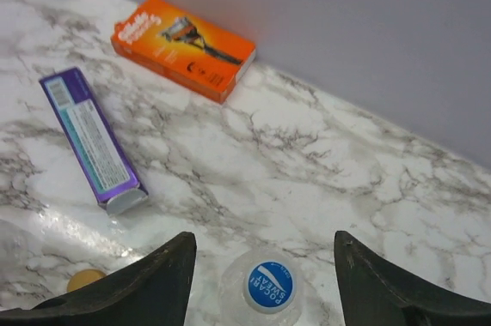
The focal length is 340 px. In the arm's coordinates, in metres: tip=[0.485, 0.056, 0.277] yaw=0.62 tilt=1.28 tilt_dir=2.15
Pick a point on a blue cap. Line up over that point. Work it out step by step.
Blue cap: pixel (270, 287)
Where the gripper would land: (257, 258)
Error right in the image ≈ 0.008 m
Error up in the image ≈ -0.015 m
Image right, in the arm's axes = (cos(yaw), sin(yaw)) = (cos(0.62), sin(0.62)) = (0.814, 0.581)
Image up, in the arm's axes = (-sin(yaw), cos(yaw)) = (-0.581, 0.814)
Move = error right × image right + error up × image up = 0.008 × (0.814, 0.581) + (-0.015) × (-0.581, 0.814) = (0.015, -0.008) m
New position = tip + move = (0.485, 0.056) + (0.015, -0.008) = (0.500, 0.048) m
Distance to move = √(0.015² + (-0.008)²) = 0.017 m
Already lined up (within 0.02 m)? 0.017 < 0.02, so yes
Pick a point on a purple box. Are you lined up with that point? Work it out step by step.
Purple box: pixel (119, 190)
Where the gripper would land: (257, 258)
Error right in the image ≈ -0.142 m
Error up in the image ≈ 0.112 m
Image right, in the arm's axes = (cos(yaw), sin(yaw)) = (cos(0.62), sin(0.62)) = (0.814, 0.581)
Image up, in the arm's axes = (-sin(yaw), cos(yaw)) = (-0.581, 0.814)
Move = error right × image right + error up × image up = -0.142 × (0.814, 0.581) + 0.112 × (-0.581, 0.814) = (-0.181, 0.009) m
New position = tip + move = (0.485, 0.056) + (-0.181, 0.009) = (0.304, 0.065) m
Distance to move = √((-0.181)² + 0.009²) = 0.181 m
Lined up (within 0.02 m)? 0.181 ≥ 0.02, so no
